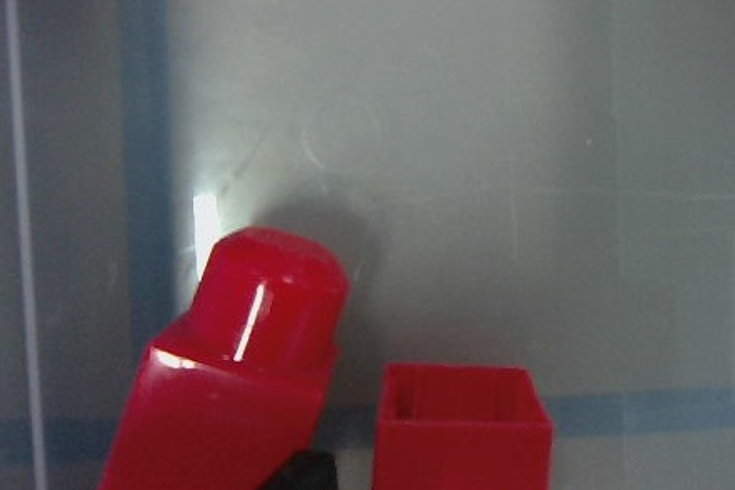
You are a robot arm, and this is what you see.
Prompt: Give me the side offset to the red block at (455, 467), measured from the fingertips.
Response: 1.6 centimeters left

